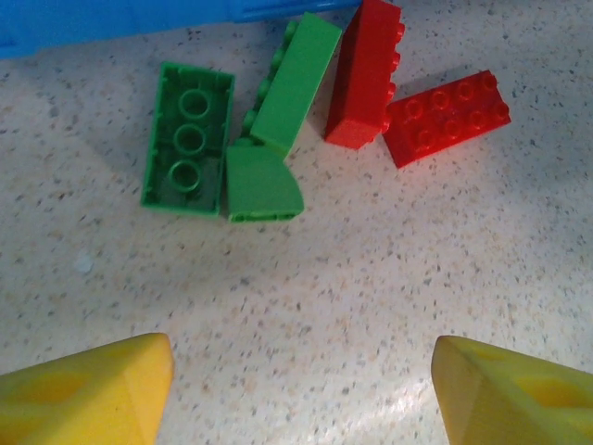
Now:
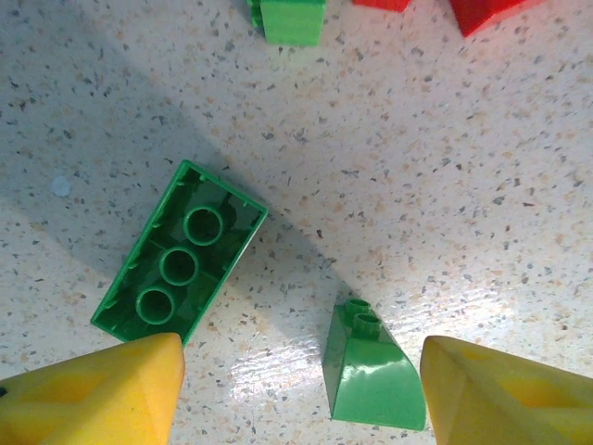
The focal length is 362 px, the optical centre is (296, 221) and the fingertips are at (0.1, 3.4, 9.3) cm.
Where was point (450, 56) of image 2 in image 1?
[389, 180]
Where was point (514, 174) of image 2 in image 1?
[436, 263]
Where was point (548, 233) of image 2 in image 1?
[462, 306]
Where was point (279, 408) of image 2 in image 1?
out of view
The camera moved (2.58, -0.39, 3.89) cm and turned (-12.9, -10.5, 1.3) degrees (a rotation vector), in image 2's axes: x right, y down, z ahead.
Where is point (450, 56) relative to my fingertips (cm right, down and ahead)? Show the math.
Match in image 1: (389, 180)
Lens distortion: small
Without the rotation = (389, 180) rotated by (12.9, 10.5, -1.3) degrees = (470, 84)
Parallax in y = 84 - 56 = 28 px
Pixels from centre = 84 - 221 = -137 px
Depth = (focal length × move down - pixels from centre × move ahead) / parallax = (362 × (-0.39) - (-137) × 3.89) / 28 = (-141.18 - (-532.93)) / 28 = 391.75 / 28 = 14.0 cm
Right of the camera = (x - centre x) × depth / focal length = (450 - 296) × 14.0 / 362 = 6.0 cm
Down from the camera = (y - centre y) × depth / focal length = (56 - 221) × 14.0 / 362 = -6.4 cm
Offset = (right, down, depth) - fingertips = (6.0, -6.4, 14.0) - (0.1, 3.4, 9.3) = (5.9, -9.8, 4.7) cm
Between the fingers? no
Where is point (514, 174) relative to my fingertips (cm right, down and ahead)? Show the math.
Match in image 1: (436, 263)
Lens distortion: small
Without the rotation = (436, 263) rotated by (12.9, 10.5, -1.3) degrees = (519, 177)
Parallax in x = 519 - 514 = 5 px, too small to triangulate
Depth ≈ 14.0 cm
Right of the camera = (x - centre x) × depth / focal length = (514 - 296) × 14.0 / 362 = 8.4 cm
Down from the camera = (y - centre y) × depth / focal length = (174 - 221) × 14.0 / 362 = -1.8 cm
Offset = (right, down, depth) - fingertips = (8.4, -1.8, 14.0) - (0.1, 3.4, 9.3) = (8.3, -5.2, 4.7) cm
Between the fingers? no
